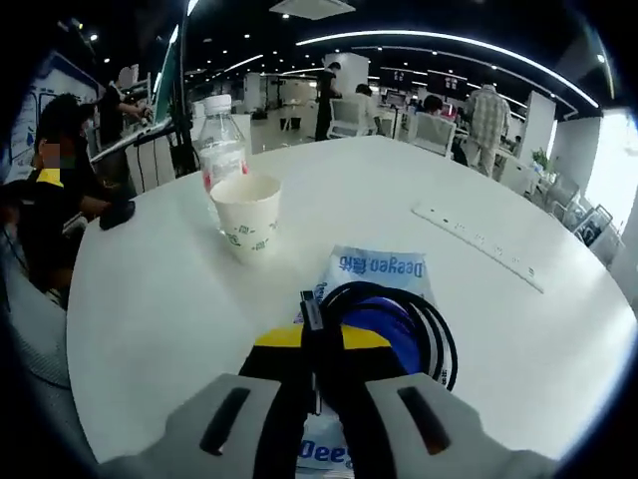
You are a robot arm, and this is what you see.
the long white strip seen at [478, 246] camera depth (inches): 10.7
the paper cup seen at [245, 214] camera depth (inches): 7.2
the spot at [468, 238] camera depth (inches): 11.4
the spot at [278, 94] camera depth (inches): 196.7
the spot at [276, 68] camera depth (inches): 184.4
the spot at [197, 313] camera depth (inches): 6.6
